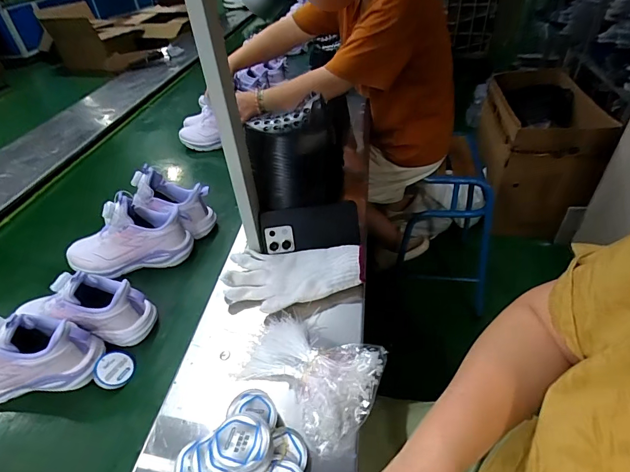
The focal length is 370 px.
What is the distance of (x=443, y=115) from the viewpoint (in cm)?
101.4

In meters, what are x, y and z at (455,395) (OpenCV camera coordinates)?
(0.116, 0.132, 0.314)

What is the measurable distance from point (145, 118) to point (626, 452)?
139.7 cm

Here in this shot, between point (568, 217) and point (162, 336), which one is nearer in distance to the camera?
point (162, 336)

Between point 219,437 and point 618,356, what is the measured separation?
343mm

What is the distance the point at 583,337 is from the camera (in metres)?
0.294

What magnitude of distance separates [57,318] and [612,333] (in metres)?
0.606

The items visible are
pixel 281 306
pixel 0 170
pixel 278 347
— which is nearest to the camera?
pixel 278 347

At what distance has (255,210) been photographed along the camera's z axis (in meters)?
0.589

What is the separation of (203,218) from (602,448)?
637 millimetres

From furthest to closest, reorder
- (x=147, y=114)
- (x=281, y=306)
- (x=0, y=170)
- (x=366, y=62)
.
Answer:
1. (x=147, y=114)
2. (x=0, y=170)
3. (x=366, y=62)
4. (x=281, y=306)

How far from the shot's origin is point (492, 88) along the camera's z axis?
1.781 meters

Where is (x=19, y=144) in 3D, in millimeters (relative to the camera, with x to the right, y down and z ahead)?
(-865, -268, 1073)

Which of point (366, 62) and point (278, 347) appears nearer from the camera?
point (278, 347)

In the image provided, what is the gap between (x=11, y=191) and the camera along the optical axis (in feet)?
2.785

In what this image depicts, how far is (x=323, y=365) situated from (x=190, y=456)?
171 millimetres

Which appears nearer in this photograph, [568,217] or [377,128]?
[377,128]

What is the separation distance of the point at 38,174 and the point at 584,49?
1.901 metres

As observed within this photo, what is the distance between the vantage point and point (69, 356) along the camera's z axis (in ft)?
1.548

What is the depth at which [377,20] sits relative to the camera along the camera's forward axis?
777 millimetres

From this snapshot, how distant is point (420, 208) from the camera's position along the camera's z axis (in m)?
1.516

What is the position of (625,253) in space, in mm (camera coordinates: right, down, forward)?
(210, 12, 256)

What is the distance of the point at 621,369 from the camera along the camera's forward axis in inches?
9.66
